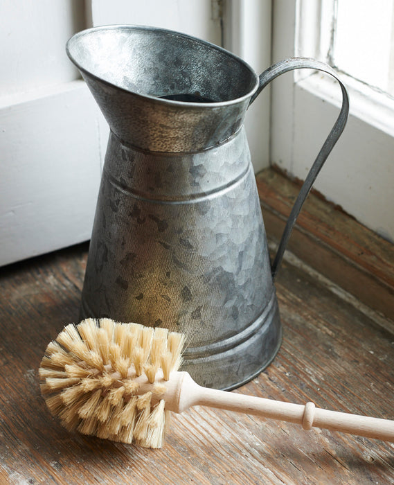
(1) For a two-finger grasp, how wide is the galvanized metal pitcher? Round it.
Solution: 16 cm.
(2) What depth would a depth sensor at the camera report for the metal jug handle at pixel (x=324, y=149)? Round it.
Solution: 74 cm.
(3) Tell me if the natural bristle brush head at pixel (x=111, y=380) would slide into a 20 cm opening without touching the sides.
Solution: Yes.
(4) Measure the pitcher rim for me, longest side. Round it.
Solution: 12 cm.
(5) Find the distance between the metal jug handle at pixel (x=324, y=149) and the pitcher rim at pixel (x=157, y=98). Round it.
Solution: 15 cm.
